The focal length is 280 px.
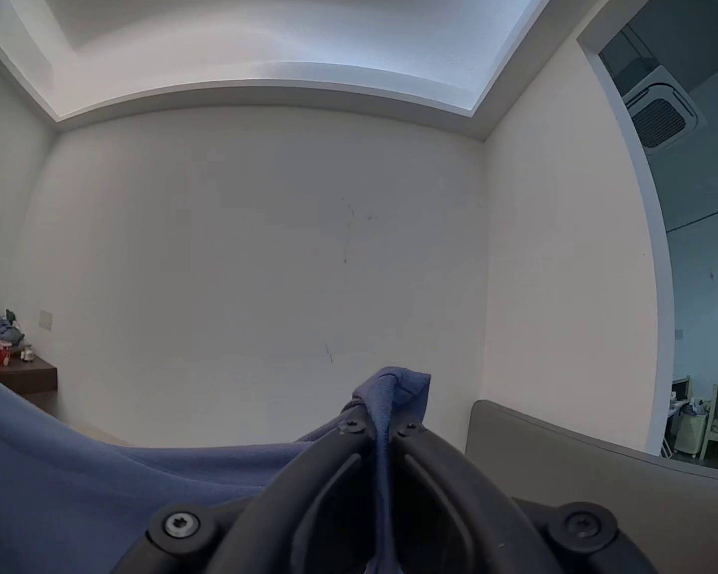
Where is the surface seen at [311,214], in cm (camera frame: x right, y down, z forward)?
(-21.4, -32.2, 122.1)

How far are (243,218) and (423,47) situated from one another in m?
1.169

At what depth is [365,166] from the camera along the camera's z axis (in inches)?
50.63

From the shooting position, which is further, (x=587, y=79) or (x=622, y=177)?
(x=587, y=79)

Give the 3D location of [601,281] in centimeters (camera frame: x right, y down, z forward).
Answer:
(62.8, -1.5, 55.7)

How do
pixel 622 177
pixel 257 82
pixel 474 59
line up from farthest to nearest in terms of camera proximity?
pixel 257 82, pixel 474 59, pixel 622 177

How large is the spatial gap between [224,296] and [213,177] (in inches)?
23.94

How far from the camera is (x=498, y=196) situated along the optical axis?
119.6 centimetres

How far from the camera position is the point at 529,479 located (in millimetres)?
575

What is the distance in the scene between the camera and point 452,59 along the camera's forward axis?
39.99 inches

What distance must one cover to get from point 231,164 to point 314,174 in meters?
0.437

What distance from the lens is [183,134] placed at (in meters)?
1.276

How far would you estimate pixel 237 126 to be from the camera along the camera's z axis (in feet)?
4.269

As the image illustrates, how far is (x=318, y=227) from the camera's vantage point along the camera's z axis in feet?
3.969

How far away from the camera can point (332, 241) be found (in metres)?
1.201

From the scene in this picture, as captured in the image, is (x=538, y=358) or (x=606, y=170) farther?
(x=538, y=358)

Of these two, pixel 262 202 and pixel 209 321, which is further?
pixel 262 202

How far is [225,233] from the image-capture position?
1.175m

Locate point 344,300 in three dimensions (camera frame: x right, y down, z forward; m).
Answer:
(-0.061, 0.056, 1.156)

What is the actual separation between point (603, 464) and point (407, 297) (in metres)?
0.929

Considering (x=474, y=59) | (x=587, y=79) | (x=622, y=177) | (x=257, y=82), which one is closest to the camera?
(x=622, y=177)

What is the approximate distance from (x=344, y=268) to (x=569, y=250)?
2.792 ft

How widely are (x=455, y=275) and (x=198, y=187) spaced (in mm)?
1305
